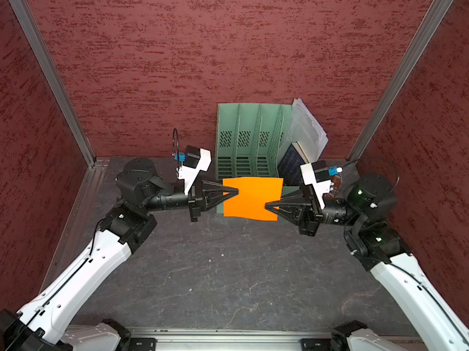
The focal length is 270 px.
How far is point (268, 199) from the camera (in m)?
0.571
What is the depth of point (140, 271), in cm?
90.6
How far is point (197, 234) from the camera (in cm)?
99.8
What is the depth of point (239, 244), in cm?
97.3
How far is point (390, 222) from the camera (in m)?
1.020
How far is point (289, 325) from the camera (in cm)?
80.3
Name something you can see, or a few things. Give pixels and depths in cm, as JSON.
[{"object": "white paper sheets", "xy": [301, 127], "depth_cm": 100.8}]
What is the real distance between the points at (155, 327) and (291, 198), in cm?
56.4
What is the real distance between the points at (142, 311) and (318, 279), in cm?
56.8
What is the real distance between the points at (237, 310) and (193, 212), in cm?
45.9
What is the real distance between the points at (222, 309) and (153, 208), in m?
0.459
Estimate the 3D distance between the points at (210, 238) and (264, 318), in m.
0.310
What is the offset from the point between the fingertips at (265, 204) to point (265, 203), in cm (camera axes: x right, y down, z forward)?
0.0, -0.3, -0.1
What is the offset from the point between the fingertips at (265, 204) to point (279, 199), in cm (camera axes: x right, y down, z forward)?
2.6, -1.3, -1.2
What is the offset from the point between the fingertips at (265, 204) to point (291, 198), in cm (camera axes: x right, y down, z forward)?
5.0, -1.5, -1.6
